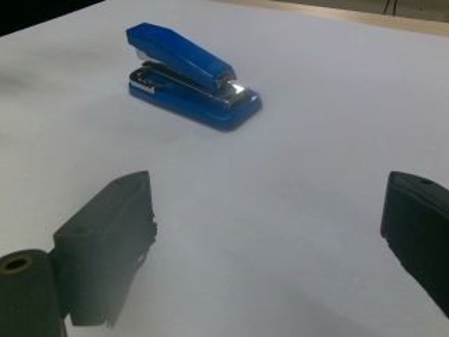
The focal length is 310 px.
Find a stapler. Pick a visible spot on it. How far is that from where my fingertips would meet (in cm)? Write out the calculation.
Where the fingertips would meet: pixel (263, 185), depth ≈ 11.2 cm
Stapler: pixel (183, 80), depth ≈ 25.6 cm
Forward = object depth - fingertip depth = 25.6 - 11.2 = 14.4 cm
Right of the fingertips ≈ -5.6 cm
Down from the fingertips ≈ -8.0 cm
Straight-line distance = sqrt(forward^2 + right^2 + down^2) = sqrt(14.4^2 + (-5.6)^2 + (-8.0)^2) = 17.4 cm
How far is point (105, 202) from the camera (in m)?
0.078
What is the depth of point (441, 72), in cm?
26.9
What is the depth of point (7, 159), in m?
0.242
